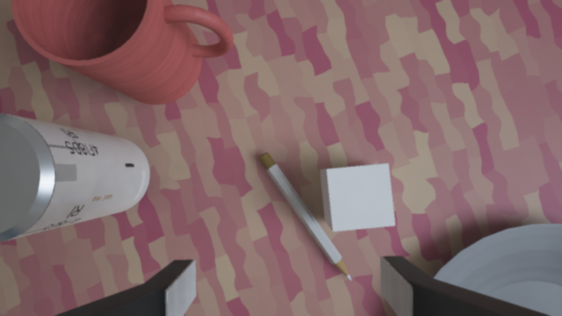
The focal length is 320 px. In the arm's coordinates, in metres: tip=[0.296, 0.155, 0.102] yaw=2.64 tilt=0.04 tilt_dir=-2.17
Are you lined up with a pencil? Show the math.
Pencil: at (303, 212)
Where the gripper would land: (286, 227)
Error right in the image ≈ 0.015 m
Error up in the image ≈ 0.014 m
Image right, in the arm's axes = (cos(yaw), sin(yaw)) = (cos(2.64), sin(2.64)) = (-0.877, 0.481)
Image up, in the arm's axes = (-sin(yaw), cos(yaw)) = (-0.481, -0.877)
Move = error right * image right + error up * image up = 0.015 * (-0.877, 0.481) + 0.014 * (-0.481, -0.877) = (-0.020, -0.005) m
New position = tip + move = (0.296, 0.155) + (-0.020, -0.005) = (0.276, 0.150) m
Distance to move = sqrt((-0.020)^2 + (-0.005)^2) = 0.021 m
Lined up (within 0.02 m)? 0.021 >= 0.02, so no
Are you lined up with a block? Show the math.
Block: at (357, 197)
Where the gripper would land: (286, 227)
Error right in the image ≈ 0.053 m
Error up in the image ≈ 0.029 m
Image right, in the arm's axes = (cos(yaw), sin(yaw)) = (cos(2.64), sin(2.64)) = (-0.877, 0.481)
Image up, in the arm's axes = (-sin(yaw), cos(yaw)) = (-0.481, -0.877)
Move = error right * image right + error up * image up = 0.053 * (-0.877, 0.481) + 0.029 * (-0.481, -0.877) = (-0.060, 0.000) m
New position = tip + move = (0.296, 0.155) + (-0.060, 0.000) = (0.236, 0.155) m
Distance to move = sqrt((-0.060)^2 + 0.000^2) = 0.060 m
Lined up (within 0.02 m)? 0.060 >= 0.02, so no
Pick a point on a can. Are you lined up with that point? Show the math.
Can: at (64, 175)
Where the gripper would land: (286, 227)
Error right in the image ≈ -0.116 m
Error up in the image ≈ 0.049 m
Image right, in the arm's axes = (cos(yaw), sin(yaw)) = (cos(2.64), sin(2.64)) = (-0.877, 0.481)
Image up, in the arm's axes = (-sin(yaw), cos(yaw)) = (-0.481, -0.877)
Move = error right * image right + error up * image up = -0.116 * (-0.877, 0.481) + 0.049 * (-0.481, -0.877) = (0.078, -0.099) m
New position = tip + move = (0.296, 0.155) + (0.078, -0.099) = (0.374, 0.056) m
Distance to move = sqrt(0.078^2 + (-0.099)^2) = 0.126 m
Lined up (within 0.02 m)? 0.126 >= 0.02, so no
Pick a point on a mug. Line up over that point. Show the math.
Mug: at (107, 25)
Where the gripper would land: (286, 227)
Error right in the image ≈ -0.141 m
Error up in the image ≈ 0.172 m
Image right, in the arm's axes = (cos(yaw), sin(yaw)) = (cos(2.64), sin(2.64)) = (-0.877, 0.481)
Image up, in the arm's axes = (-sin(yaw), cos(yaw)) = (-0.481, -0.877)
Move = error right * image right + error up * image up = -0.141 * (-0.877, 0.481) + 0.172 * (-0.481, -0.877) = (0.041, -0.219) m
New position = tip + move = (0.296, 0.155) + (0.041, -0.219) = (0.337, -0.064) m
Distance to move = sqrt(0.041^2 + (-0.219)^2) = 0.223 m
Lined up before moving (within 0.02 m)? 0.223 >= 0.02, so no
